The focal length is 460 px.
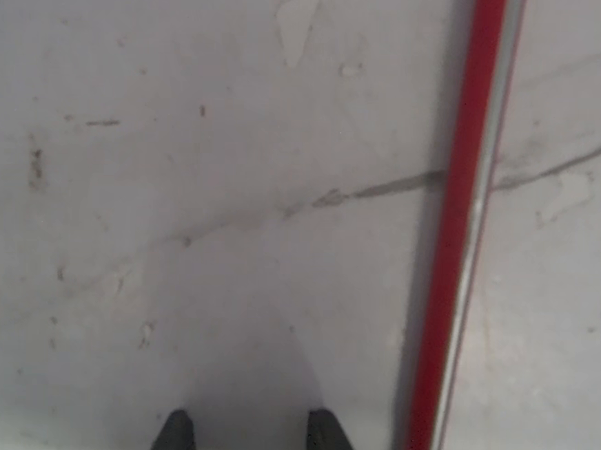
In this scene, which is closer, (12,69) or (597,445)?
(12,69)

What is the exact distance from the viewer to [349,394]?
99mm

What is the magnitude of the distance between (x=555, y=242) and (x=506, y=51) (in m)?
0.035

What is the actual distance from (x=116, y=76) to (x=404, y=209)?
56 mm

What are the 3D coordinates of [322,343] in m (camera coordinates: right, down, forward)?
(0.004, 0.021, 0.095)

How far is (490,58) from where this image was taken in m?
0.078

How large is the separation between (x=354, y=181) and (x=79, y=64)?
52 mm

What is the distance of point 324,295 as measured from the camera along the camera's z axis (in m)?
0.092

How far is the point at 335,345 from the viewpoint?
0.095 m

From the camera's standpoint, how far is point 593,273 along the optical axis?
0.308 feet

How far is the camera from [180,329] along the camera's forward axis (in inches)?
3.64

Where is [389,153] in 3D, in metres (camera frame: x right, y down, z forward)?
(0.015, -0.012, 0.083)

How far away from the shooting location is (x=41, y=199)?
0.082 m

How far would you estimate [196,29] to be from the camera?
0.074 meters

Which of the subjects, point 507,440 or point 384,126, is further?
point 507,440

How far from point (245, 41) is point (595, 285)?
0.255 feet

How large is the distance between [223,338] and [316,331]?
0.018 meters

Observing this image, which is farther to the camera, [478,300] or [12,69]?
[478,300]

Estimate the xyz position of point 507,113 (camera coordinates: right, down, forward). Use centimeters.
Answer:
(3.5, -1.8, 8.2)

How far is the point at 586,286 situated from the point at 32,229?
105 millimetres

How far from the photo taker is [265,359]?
0.096 m
